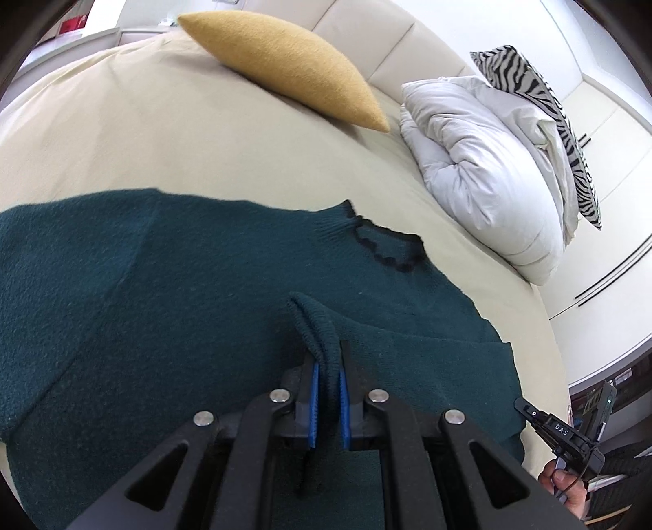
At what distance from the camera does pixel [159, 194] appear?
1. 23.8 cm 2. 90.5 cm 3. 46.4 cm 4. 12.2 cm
4. 12.2 cm
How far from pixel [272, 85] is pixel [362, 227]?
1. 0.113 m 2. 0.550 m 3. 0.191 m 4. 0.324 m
4. 0.324 m
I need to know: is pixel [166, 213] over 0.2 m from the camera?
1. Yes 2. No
2. No
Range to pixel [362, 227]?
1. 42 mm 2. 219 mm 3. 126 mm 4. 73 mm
2. 219 mm
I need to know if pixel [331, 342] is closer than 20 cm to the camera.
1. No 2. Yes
2. Yes
